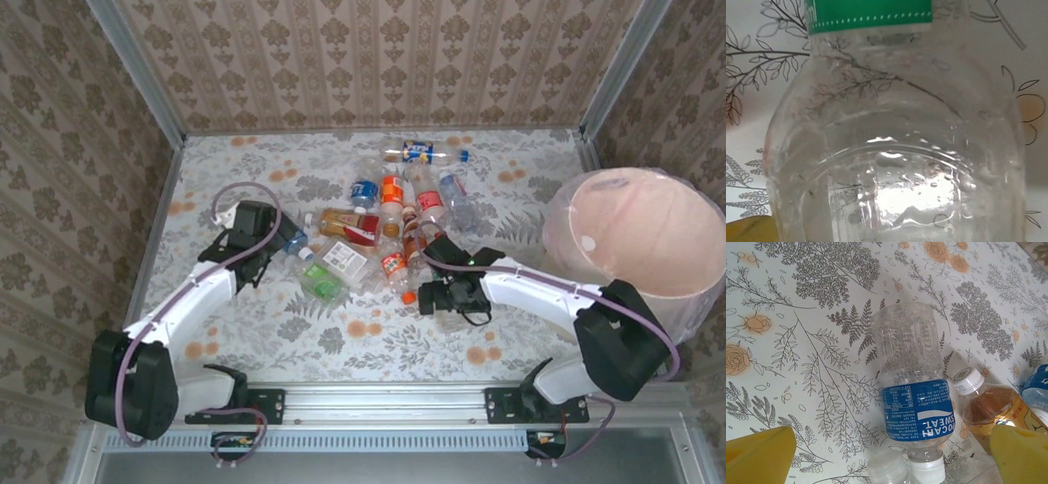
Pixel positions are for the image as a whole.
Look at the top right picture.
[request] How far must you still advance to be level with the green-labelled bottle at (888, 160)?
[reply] 16 mm
